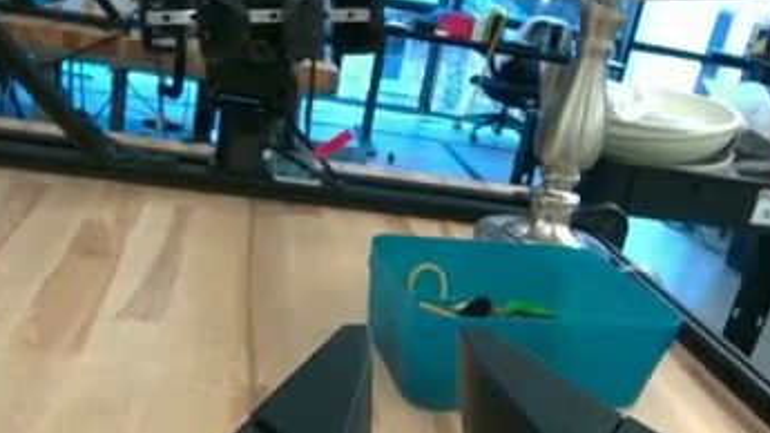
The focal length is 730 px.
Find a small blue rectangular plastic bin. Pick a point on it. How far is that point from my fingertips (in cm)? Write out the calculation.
Where the fingertips would meet: at (431, 366), depth ≈ 10.9 cm
Small blue rectangular plastic bin: at (605, 335), depth ≈ 44.0 cm
Ahead = object depth - fingertip depth = 44.0 - 10.9 = 33.1 cm
Right of the fingertips ≈ 13.8 cm
Down from the fingertips ≈ 3.8 cm
Distance = √(ahead² + right² + down²) = √(33.1² + 13.8² + 3.8²) = 36.1 cm
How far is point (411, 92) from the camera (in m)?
4.822
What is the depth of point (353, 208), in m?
0.771
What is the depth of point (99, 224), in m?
0.616
